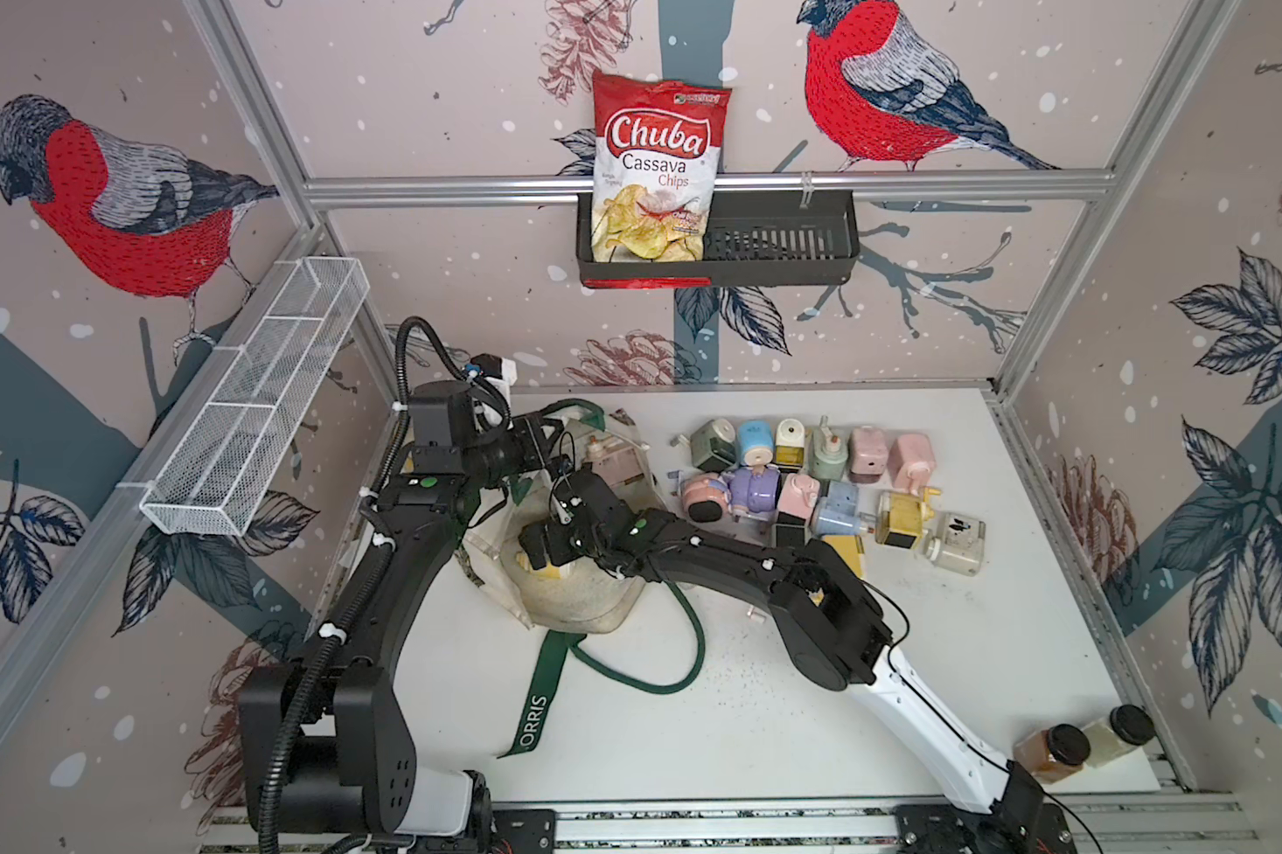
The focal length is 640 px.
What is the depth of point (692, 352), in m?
1.227
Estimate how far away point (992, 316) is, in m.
1.169
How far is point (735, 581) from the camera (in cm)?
67.0
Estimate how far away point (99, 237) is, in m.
0.642
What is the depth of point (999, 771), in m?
0.652
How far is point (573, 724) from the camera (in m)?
0.849
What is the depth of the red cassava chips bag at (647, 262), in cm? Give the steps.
Physical span ≈ 15.8 cm
Edges: (592, 262), (702, 262)
Span in the image = 702 - 592 = 110 px
Distance = focal length · physical span / span in the image = 640 · 15.8 / 110 = 91.9 cm
